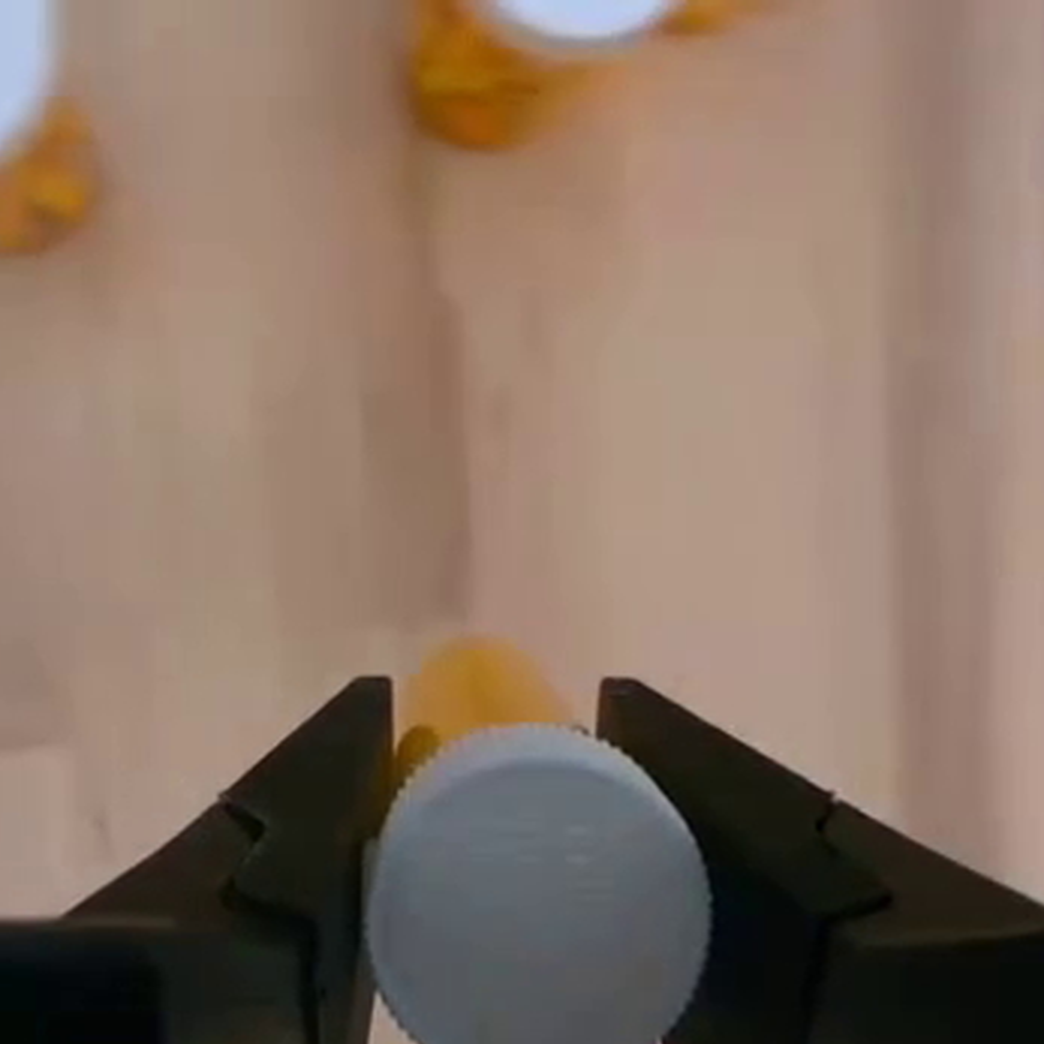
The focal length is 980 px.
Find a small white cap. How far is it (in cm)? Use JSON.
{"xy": [537, 889], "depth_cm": 7.2}
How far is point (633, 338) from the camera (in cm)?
23.1
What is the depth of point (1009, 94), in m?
0.24
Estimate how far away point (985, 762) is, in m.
0.26
